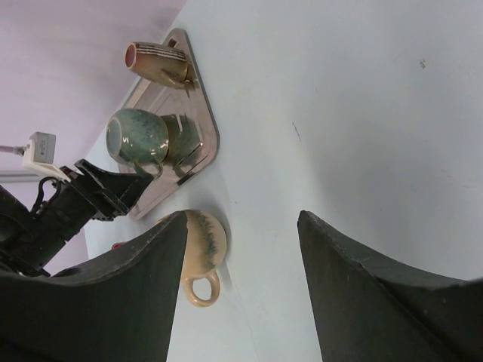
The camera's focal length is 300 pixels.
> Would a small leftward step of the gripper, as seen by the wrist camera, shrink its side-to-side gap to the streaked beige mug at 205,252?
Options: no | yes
yes
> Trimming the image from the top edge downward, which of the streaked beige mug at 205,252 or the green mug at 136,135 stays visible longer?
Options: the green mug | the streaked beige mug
the streaked beige mug
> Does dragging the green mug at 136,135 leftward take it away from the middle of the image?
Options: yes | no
yes
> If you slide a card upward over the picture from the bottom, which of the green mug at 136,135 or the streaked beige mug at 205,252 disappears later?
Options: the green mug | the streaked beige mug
the green mug
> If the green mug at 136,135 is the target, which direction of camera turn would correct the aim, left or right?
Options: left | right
left
